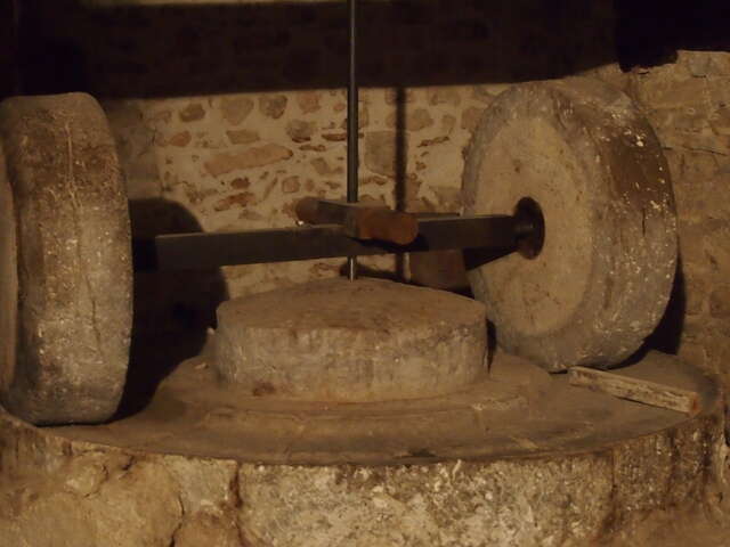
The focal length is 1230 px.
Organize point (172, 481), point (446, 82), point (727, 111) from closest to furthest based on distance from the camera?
point (172, 481)
point (727, 111)
point (446, 82)

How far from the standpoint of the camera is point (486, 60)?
575 centimetres

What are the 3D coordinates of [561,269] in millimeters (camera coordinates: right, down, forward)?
(704, -14, 4406)

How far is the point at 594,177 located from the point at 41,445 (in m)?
2.01

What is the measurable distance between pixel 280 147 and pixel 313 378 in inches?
68.8

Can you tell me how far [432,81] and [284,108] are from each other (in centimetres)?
71

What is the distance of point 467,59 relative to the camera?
225 inches

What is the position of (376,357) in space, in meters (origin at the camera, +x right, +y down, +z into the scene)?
(0.04, 0.27, 4.02)

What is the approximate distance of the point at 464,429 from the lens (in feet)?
12.6

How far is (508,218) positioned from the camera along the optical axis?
15.1 feet

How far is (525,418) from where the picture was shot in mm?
3973

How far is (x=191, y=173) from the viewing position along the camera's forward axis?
17.7ft

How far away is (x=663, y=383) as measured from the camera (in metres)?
4.41

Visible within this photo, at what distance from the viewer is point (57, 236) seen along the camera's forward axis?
3.65 meters

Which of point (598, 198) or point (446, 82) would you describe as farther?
point (446, 82)

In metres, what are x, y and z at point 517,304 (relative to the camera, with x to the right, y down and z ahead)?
(0.58, 0.12, 4.68)

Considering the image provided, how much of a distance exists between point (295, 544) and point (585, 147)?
1673mm

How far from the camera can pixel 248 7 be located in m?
5.38

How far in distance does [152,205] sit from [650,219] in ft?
7.42

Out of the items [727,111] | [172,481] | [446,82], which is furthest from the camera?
[446,82]

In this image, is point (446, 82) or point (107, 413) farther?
point (446, 82)

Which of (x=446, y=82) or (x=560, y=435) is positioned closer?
(x=560, y=435)

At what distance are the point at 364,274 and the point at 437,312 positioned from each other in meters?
1.48
